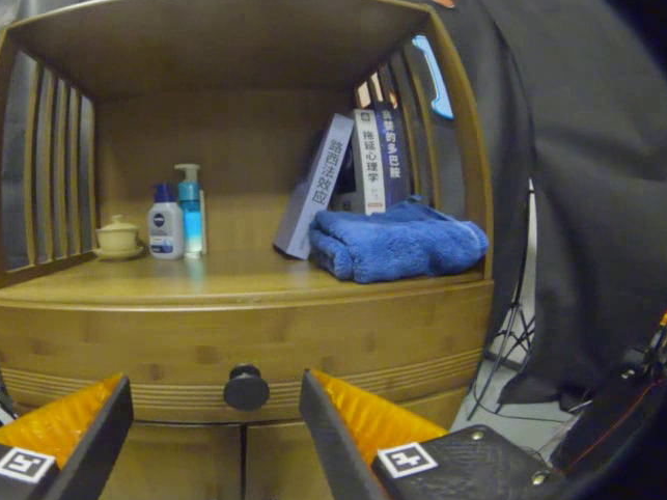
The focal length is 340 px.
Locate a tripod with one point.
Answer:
(507,341)

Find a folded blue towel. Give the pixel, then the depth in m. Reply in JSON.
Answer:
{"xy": [396, 244], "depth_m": 0.335}

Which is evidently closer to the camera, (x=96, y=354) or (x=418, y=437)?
(x=418, y=437)

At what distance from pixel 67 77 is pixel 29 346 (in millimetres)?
489

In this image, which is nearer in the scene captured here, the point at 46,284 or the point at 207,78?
the point at 46,284

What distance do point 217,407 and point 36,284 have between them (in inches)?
9.97

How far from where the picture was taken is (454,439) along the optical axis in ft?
0.277

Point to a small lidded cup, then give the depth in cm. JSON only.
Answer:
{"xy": [118, 235], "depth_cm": 46.7}

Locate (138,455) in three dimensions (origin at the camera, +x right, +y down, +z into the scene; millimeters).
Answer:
(-180, 256, 252)

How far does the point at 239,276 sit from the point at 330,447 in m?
0.288

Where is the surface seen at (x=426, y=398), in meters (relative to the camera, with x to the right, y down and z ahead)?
(0.119, 0.185, 0.342)

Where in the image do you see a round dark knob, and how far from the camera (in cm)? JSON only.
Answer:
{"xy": [246, 387], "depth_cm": 23.5}

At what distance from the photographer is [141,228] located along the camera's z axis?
56.4 centimetres

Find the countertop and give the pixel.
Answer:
(170, 279)

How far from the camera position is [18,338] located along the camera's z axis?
0.205 meters

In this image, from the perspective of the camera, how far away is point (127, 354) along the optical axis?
0.792ft

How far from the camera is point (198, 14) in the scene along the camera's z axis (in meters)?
0.303

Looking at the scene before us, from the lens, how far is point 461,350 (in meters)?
0.347

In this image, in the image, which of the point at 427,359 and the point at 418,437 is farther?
the point at 427,359

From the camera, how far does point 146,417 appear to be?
25.1cm

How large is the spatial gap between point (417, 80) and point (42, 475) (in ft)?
1.877

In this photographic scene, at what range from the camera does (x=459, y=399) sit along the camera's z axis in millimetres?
360
